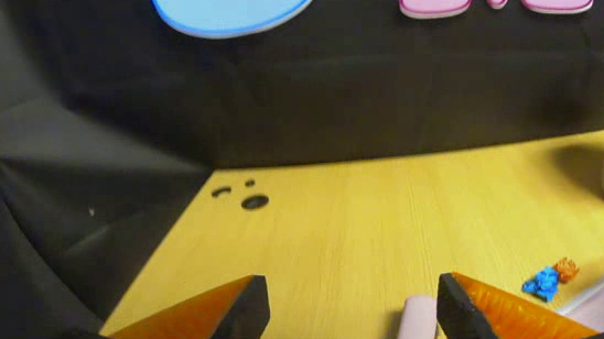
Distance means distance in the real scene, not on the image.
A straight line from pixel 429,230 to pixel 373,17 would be 36cm long.
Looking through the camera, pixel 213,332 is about 11cm away.
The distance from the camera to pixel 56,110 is 58cm.
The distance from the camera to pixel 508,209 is 46cm.
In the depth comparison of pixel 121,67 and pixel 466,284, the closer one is pixel 466,284.
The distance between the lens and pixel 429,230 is 47cm.
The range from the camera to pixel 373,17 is 45cm.
